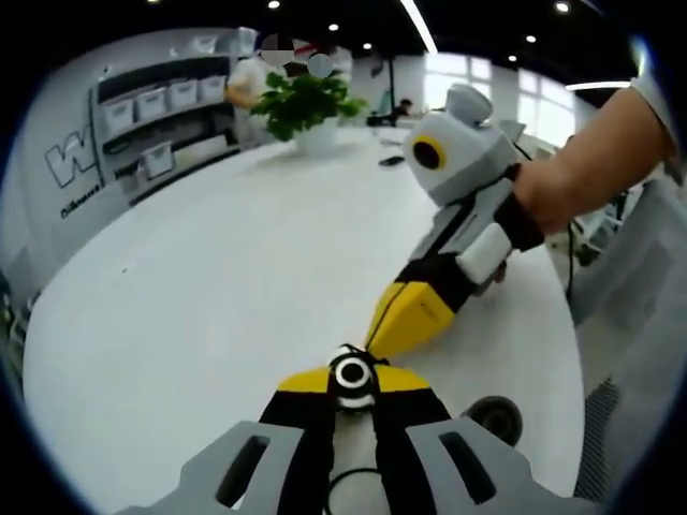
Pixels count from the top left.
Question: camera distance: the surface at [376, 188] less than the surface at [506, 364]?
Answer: No.

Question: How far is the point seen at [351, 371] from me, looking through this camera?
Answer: Roughly 0.126m.

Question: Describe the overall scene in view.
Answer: A gripper with grey, black and yellow jaws reaches over a large white table in a bright indoor workspace. On the right, a person's arm holds another handheld gripper with a yellow tip, close to the first one. A leafy plant, shelves with bins and windows are visible in the background.

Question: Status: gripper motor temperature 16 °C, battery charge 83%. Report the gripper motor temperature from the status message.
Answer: The gripper motor temperature is 16 °C.

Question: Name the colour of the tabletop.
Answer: White

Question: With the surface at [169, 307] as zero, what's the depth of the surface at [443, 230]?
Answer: Roughly -0.036m.

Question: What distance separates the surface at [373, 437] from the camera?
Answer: Roughly 0.104m.

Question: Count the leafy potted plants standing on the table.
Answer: One

